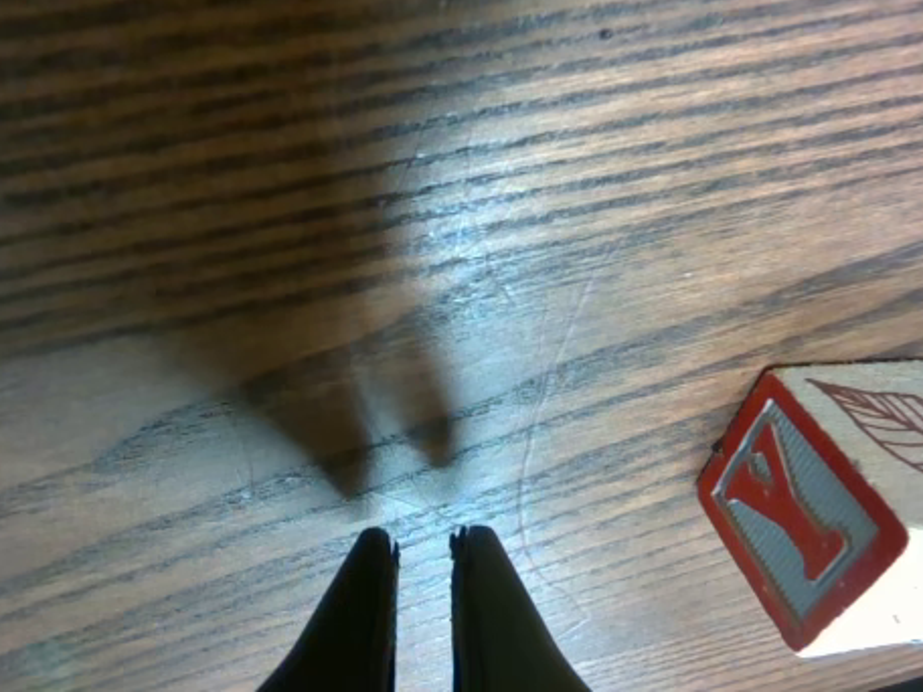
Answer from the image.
Prompt: State the gripper-frame displacement from the fingertips to the block at (881,496). (in cm) A rough figure will do. Use signs: + is right and down and forward.
Response: (+6, -2, -1)

